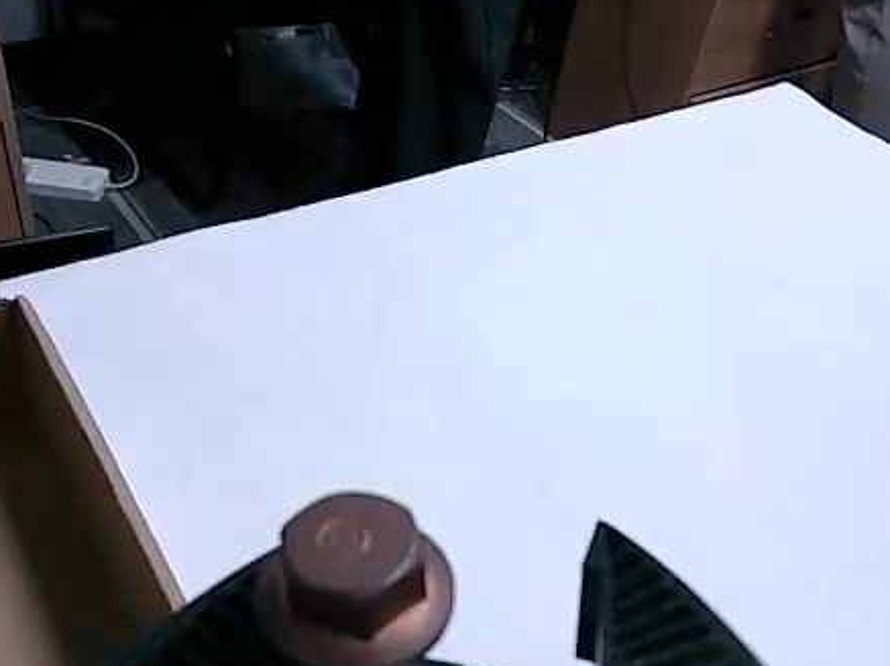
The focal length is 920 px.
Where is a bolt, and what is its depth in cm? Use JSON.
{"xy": [353, 563], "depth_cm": 9.8}
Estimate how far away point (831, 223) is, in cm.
47.7
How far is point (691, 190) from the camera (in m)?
0.48
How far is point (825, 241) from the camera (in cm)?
46.4
